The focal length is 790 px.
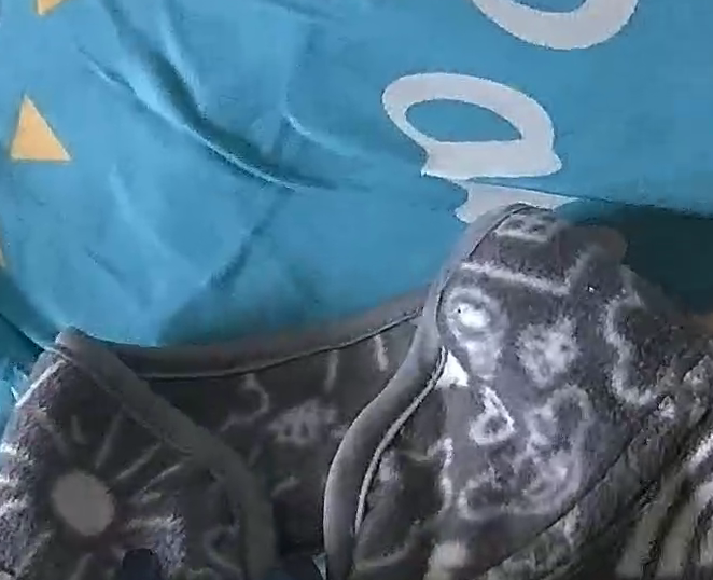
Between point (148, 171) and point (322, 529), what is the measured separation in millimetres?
103

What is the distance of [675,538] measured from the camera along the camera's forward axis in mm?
120

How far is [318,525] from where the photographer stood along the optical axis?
15.4 centimetres

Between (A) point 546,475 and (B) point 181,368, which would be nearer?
(A) point 546,475

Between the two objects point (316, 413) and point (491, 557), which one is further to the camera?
point (316, 413)

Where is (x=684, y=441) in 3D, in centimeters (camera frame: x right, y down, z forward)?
(5.6, 2.4, 12.6)

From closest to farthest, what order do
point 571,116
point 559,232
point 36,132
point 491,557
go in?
point 491,557 < point 559,232 < point 571,116 < point 36,132

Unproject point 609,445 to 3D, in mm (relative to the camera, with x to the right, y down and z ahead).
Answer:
(43, 25, 130)

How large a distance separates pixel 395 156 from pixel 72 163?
0.086 m

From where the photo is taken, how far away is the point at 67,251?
8.33 inches

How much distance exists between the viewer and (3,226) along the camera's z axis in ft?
0.700

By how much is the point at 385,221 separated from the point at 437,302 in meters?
0.031

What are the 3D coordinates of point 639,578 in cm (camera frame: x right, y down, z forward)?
(4.8, 4.5, 12.0)

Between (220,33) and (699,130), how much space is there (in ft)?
0.379

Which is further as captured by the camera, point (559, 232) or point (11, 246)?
point (11, 246)

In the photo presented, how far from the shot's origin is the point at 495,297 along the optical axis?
15.0cm

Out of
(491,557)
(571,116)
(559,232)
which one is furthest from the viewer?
(571,116)

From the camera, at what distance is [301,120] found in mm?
190

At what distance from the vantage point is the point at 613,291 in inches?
5.59

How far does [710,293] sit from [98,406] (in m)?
0.143

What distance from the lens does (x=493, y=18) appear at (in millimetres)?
176

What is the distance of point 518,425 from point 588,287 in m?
0.028

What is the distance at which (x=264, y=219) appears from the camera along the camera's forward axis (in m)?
0.198
